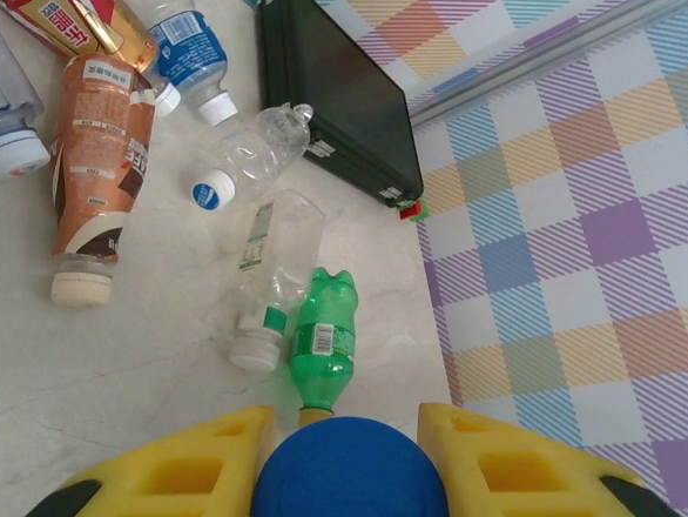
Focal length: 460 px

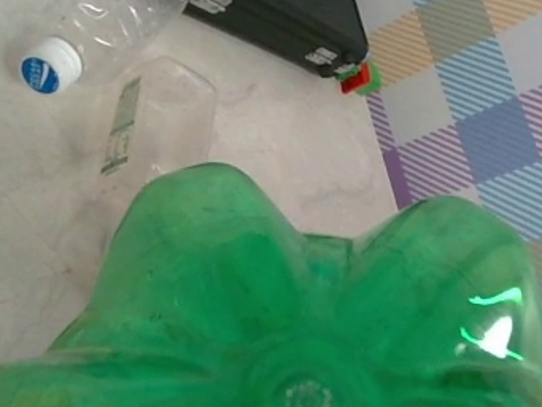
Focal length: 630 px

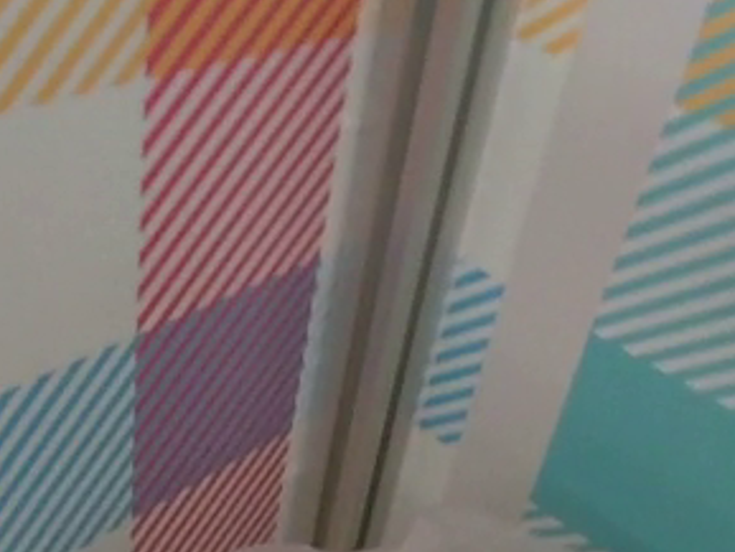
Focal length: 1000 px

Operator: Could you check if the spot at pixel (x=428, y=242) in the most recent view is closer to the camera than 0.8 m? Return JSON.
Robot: {"answer": true}
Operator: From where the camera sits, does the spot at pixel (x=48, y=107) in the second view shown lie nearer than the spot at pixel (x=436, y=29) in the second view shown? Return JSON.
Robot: {"answer": true}
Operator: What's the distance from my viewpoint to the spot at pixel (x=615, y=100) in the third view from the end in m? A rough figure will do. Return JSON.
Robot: {"answer_m": 0.76}
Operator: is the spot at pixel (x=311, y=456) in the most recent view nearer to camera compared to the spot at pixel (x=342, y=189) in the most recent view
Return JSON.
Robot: {"answer": false}
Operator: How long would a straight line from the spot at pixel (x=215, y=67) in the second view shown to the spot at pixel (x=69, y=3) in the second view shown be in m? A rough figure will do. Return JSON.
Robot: {"answer_m": 0.20}
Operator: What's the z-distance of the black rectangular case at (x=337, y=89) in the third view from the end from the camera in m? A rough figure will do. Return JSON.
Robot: {"answer_m": 0.56}
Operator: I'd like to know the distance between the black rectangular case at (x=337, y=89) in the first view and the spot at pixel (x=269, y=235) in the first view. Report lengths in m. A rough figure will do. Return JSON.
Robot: {"answer_m": 0.25}
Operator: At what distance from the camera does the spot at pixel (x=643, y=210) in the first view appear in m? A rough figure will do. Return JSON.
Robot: {"answer_m": 0.71}
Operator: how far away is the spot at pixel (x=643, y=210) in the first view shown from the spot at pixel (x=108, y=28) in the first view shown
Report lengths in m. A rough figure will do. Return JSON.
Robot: {"answer_m": 0.75}
